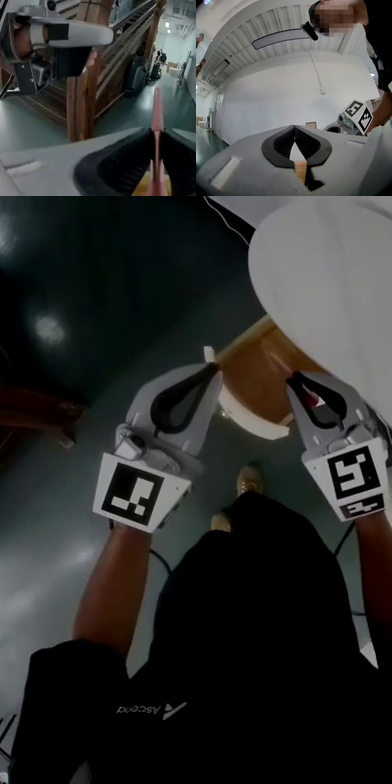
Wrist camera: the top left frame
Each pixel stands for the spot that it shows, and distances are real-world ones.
Going straight from pixel (193, 102) to pixel (127, 31) covers 2.3 meters.
Between pixel (147, 32) and pixel (127, 31), the one more in the foreground is pixel (127, 31).
From where the picture was taken, pixel (194, 103) is about 2.3 meters away.
Pixel (170, 30) sits 3.3 meters from the camera.
Looking at pixel (93, 5) and pixel (48, 55), the camera sits closer to pixel (48, 55).
